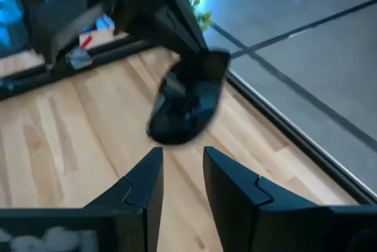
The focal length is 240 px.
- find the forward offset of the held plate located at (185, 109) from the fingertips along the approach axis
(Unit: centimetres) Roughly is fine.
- 12 centimetres
